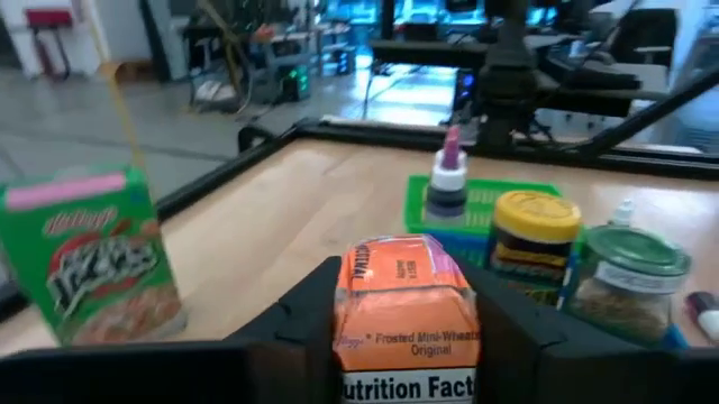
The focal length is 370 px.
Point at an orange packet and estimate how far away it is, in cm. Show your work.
Location: (408, 343)
Edge pixels: (335, 318), (478, 318)
Span in the image = 478 - 335 = 143 px
Real span ≈ 3.0 cm
Distance from the camera = focal length * real span / span in the image = 370 * 3.0 / 143 = 7.8 cm
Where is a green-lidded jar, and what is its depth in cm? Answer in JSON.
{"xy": [633, 269], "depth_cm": 16.7}
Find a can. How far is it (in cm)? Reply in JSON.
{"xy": [537, 218], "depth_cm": 20.5}
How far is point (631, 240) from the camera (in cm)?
18.6
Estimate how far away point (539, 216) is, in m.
0.21
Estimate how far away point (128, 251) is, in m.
0.23
